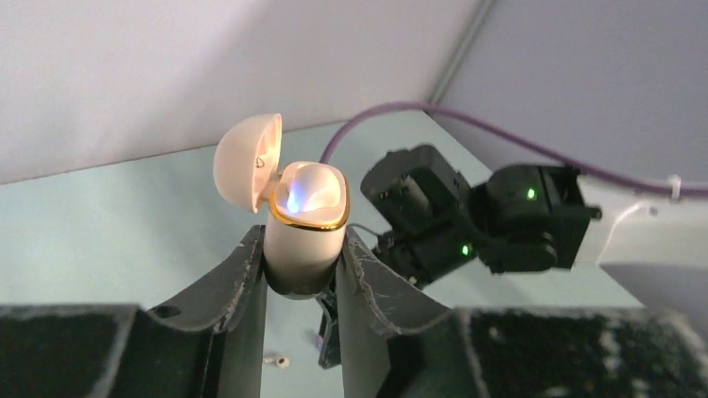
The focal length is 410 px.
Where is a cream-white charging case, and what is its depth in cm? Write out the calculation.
Location: (305, 192)
Opposite edges: (246, 119), (331, 277)
Size in the image = √((331 - 246)² + (277 - 119)²) = 179 px
True size ≈ 5.2 cm
Distance from the camera = focal length · true size / size in the image = 410 · 5.2 / 179 = 11.9 cm
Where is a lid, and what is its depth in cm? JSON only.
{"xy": [247, 150], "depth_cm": 10.9}
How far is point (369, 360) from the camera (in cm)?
6.4
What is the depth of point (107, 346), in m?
0.035
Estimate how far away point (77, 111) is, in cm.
56.8
